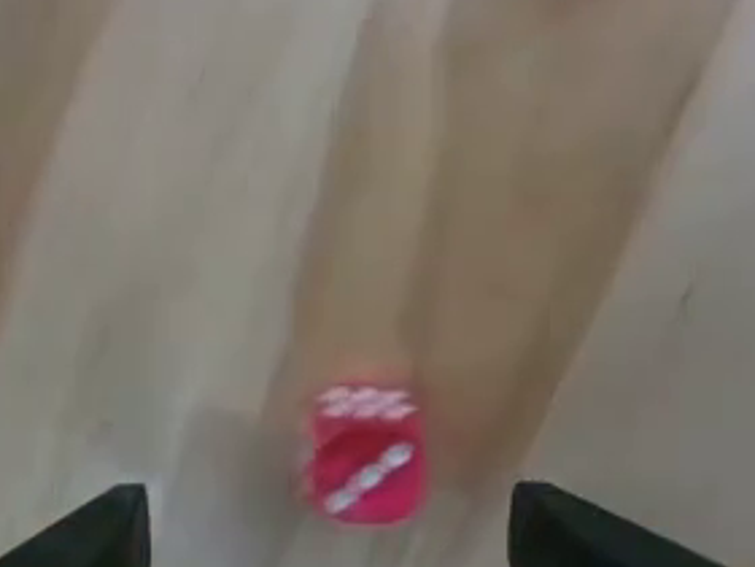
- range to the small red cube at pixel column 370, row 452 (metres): 0.112
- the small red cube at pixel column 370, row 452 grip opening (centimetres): 1.5
